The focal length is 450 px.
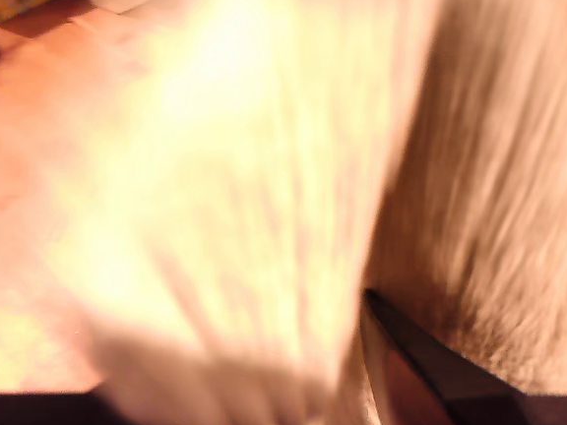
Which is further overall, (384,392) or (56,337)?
(56,337)

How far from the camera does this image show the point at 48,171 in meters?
0.364

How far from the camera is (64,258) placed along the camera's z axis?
0.997ft

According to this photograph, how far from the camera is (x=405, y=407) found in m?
0.094

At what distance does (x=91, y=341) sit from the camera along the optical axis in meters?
0.261

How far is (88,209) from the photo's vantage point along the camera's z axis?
0.334m

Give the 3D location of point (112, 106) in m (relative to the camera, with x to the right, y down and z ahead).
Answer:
(-0.159, -0.099, 0.422)

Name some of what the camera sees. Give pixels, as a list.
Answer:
- blurred tea towel [268,169]

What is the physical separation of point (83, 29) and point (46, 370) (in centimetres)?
42.8

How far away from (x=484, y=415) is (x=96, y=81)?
1.554 ft

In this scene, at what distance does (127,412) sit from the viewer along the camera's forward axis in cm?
6.4

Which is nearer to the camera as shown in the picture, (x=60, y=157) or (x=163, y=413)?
(x=163, y=413)

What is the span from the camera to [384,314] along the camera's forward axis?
11.2 centimetres

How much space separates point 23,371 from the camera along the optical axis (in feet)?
0.824

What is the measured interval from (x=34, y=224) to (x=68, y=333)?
101mm

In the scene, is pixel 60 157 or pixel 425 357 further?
pixel 60 157

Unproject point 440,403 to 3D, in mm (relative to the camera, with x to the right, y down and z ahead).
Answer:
(27, 33, 77)

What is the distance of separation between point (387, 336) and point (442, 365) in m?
0.017
